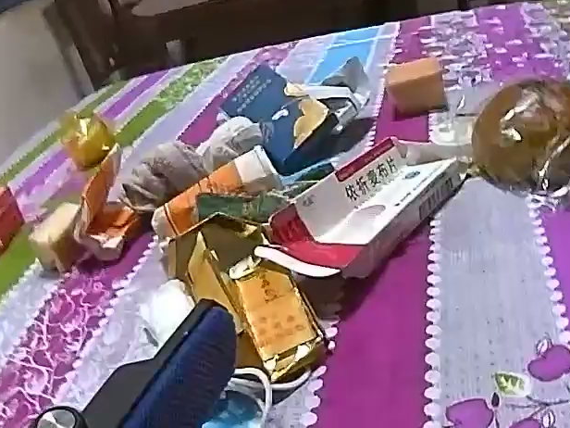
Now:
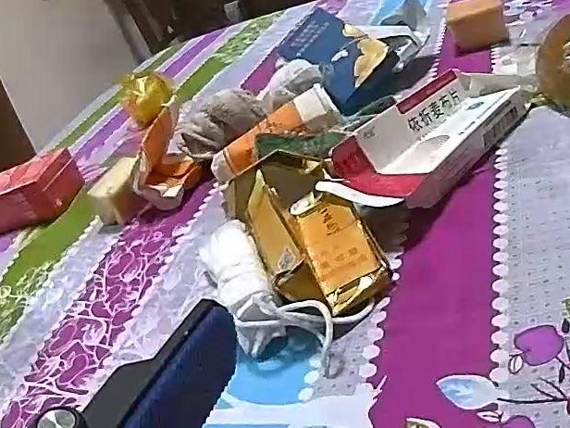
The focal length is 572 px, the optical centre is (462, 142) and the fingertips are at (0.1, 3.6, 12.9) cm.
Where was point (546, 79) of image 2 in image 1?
[481, 151]
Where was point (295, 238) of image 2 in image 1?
[234, 302]
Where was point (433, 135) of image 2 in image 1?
[370, 204]
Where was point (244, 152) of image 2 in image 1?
[185, 210]
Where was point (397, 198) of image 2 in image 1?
[333, 268]
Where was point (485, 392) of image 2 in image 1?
out of view
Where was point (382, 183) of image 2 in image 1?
[319, 252]
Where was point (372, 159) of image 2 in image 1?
[310, 227]
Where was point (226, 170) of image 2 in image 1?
[166, 228]
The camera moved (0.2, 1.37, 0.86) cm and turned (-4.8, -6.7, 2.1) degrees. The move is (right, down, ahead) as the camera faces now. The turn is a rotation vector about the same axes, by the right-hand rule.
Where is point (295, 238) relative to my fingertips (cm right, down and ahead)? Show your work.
Same point in image 1: (234, 302)
Lens distortion: too large to triangulate
Depth ≈ 23.1 cm
Right of the camera ≈ -7.0 cm
Down from the camera ≈ 4.0 cm
Offset = (right, down, depth) - fingertips = (-7.0, 4.0, 23.1) - (0.1, 3.6, 12.9) = (-7.1, 0.4, 10.2) cm
Between the fingers? no
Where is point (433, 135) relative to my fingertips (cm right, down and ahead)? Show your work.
Same point in image 1: (370, 204)
Lens distortion: too large to triangulate
Depth ≈ 32.1 cm
Right of the camera = (x - centre x) × depth / focal length = (433 - 462) × 32.1 / 572 = -1.6 cm
Down from the camera = (y - centre y) × depth / focal length = (135 - 142) × 32.1 / 572 = -0.4 cm
Offset = (right, down, depth) - fingertips = (-1.6, -0.4, 32.1) - (0.1, 3.6, 12.9) = (-1.7, -4.0, 19.2) cm
Between the fingers? no
